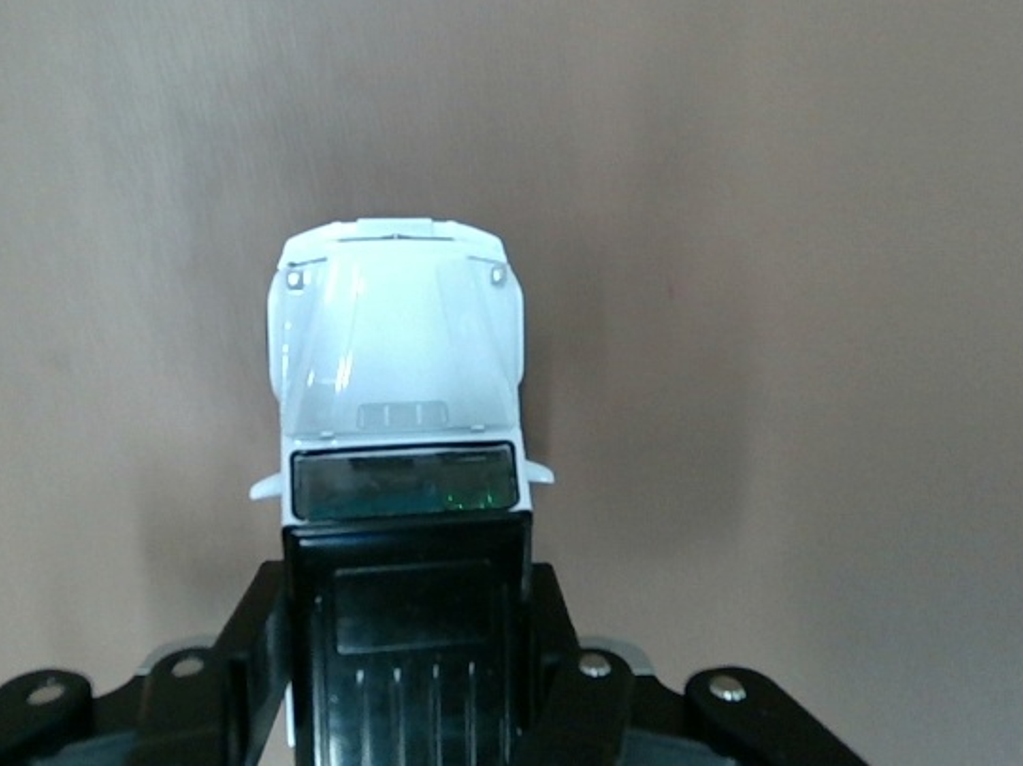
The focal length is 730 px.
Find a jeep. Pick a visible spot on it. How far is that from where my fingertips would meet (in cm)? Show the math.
Where the fingertips would meet: pixel (406, 598), depth ≈ 16.4 cm
Jeep: pixel (398, 352), depth ≈ 14.0 cm
Ahead = object depth - fingertip depth = 14.0 - 16.4 = -2.4 cm
Right of the fingertips ≈ 0.0 cm
Down from the fingertips ≈ -5.6 cm
Distance = √(ahead² + right² + down²) = √((-2.4)² + 0.0² + (-5.6)²) = 6.1 cm
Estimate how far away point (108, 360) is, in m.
0.15
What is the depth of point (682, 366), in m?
0.17
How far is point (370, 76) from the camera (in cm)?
15.5
